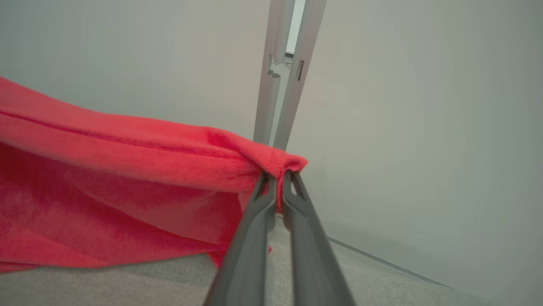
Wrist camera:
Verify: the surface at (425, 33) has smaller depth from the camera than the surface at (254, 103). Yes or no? Yes.
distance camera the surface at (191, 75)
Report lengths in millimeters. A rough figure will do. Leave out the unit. 407
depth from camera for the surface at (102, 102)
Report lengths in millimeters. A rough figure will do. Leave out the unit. 474
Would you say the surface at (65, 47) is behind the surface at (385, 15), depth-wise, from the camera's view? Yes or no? Yes.
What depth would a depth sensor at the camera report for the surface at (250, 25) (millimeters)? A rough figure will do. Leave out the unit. 346
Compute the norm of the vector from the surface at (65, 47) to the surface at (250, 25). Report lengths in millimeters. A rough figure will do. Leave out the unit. 397
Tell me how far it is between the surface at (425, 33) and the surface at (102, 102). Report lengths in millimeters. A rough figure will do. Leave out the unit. 652
